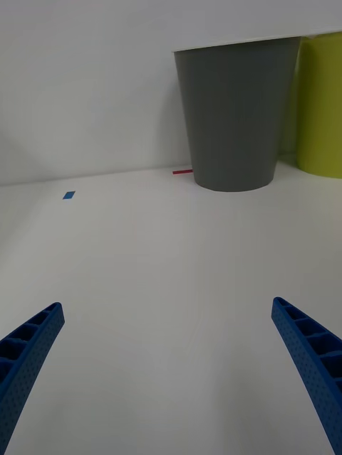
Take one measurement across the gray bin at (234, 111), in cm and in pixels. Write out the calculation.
True span ≈ 22.7 cm
Edges: (236, 43), (256, 188)
Span in the image = √((256 − 236)² + (188 − 43)²) = 146 px
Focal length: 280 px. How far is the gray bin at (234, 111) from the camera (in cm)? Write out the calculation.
Depth = focal length × true span ÷ span in the image = 280 × 22.7 ÷ 146 = 43.5 cm
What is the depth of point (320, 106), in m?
0.46
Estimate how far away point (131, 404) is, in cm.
20.1
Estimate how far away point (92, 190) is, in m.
0.58
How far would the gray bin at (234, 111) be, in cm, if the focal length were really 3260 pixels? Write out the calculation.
Depth = focal length × true span ÷ span in the image = 3260 × 22.7 ÷ 146 = 506.9 cm
